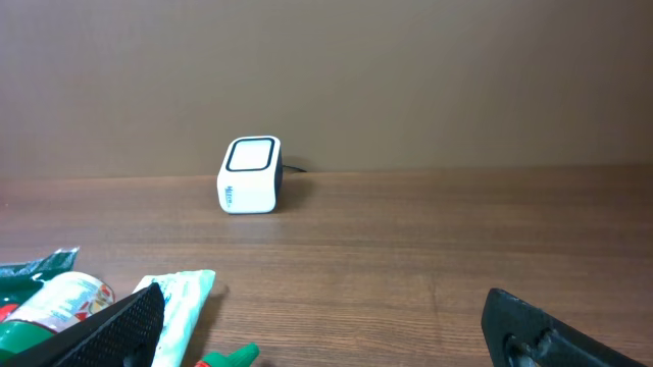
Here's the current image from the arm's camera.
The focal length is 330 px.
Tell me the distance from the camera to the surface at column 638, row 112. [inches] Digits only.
21.1
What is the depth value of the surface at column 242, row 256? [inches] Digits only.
16.6
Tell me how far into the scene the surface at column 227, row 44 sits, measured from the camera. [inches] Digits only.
22.0
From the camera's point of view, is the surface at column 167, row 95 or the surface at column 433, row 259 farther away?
surface at column 167, row 95
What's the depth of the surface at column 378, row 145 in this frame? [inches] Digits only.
24.0
